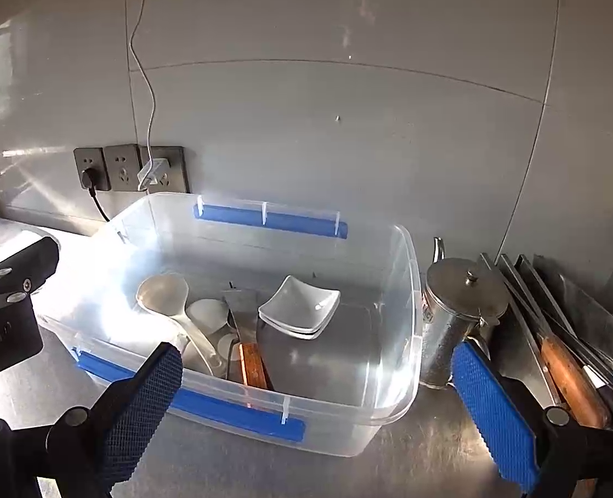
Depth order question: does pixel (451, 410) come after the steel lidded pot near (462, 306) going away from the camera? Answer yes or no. Yes.
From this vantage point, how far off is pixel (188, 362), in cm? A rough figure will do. Depth: 39 cm.
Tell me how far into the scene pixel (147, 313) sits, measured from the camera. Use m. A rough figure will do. Depth: 0.45 m.
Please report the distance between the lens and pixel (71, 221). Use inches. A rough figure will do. 26 in.
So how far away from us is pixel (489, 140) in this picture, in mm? That's 368 mm.
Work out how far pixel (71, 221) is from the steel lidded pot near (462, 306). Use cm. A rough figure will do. My estimate is 81 cm.
